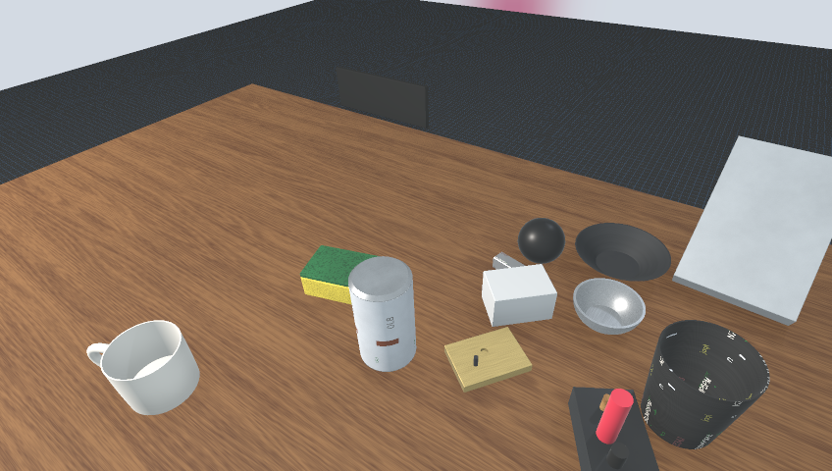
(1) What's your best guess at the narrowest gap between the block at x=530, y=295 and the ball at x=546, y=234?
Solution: 1.3 inches
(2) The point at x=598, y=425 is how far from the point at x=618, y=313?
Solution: 7.5 inches
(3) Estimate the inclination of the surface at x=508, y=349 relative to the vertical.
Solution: 90°
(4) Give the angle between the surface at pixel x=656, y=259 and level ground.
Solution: 40°
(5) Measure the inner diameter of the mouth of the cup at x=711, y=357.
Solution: 3.3 inches
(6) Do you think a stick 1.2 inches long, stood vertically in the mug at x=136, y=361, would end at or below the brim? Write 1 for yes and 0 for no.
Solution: 1
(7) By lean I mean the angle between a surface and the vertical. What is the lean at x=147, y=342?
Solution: 1°
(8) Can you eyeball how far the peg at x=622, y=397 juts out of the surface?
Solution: 2.4 inches
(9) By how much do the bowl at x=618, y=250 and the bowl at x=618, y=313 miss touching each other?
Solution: 0.2 inches
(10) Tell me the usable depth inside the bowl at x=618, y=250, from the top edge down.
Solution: 1.0 inches
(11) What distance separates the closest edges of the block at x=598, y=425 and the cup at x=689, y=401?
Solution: 0.4 inches
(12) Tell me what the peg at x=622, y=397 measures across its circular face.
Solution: 0.7 inches
